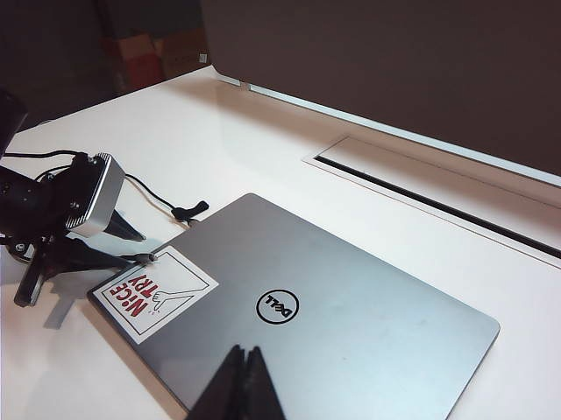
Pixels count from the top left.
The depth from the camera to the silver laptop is 34 cm.
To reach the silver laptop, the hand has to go right.
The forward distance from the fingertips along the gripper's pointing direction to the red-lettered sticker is 23 cm.
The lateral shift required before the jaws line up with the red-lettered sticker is 13 cm to the left.
